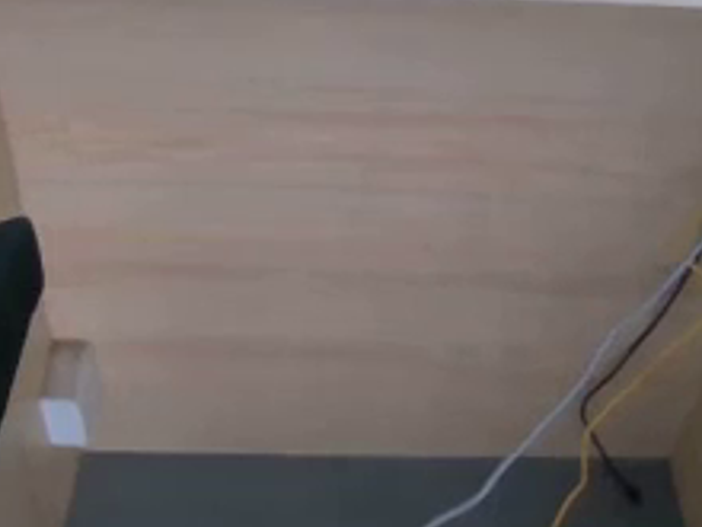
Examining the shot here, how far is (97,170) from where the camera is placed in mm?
929

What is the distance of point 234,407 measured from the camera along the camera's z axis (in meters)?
1.175

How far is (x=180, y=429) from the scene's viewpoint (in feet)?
3.943

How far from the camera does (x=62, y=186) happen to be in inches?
36.97

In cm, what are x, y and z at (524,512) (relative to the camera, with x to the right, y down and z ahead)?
(19.8, 28.9, 118.8)

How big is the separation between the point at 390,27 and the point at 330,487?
1.881ft

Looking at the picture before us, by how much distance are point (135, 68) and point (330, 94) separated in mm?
160

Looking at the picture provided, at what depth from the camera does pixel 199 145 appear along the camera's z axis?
2.996ft

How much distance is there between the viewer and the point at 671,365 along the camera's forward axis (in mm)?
1133

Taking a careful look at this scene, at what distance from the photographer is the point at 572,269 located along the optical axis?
103.5 cm

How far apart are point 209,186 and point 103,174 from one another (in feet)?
0.304

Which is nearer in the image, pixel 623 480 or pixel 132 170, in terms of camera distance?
pixel 132 170

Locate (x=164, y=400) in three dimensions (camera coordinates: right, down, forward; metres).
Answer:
(-0.209, 0.156, 1.162)

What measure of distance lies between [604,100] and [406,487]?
0.525 metres

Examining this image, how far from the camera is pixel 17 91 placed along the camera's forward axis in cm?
86.7

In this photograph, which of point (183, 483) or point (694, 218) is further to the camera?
point (183, 483)

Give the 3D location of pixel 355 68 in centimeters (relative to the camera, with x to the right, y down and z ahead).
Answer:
(0.3, -15.7, 86.4)

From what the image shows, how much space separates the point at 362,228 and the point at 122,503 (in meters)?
0.442

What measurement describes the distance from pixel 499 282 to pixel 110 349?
1.344ft

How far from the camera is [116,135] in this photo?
35.49 inches
